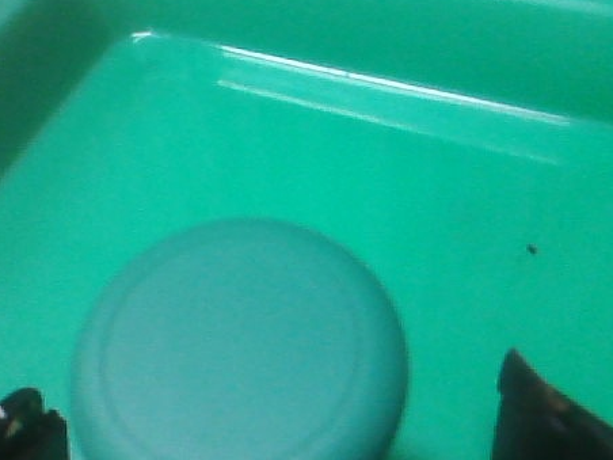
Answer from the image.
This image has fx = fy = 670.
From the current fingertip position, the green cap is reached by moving 5 millimetres to the left, 33 millimetres up and 35 millimetres back.
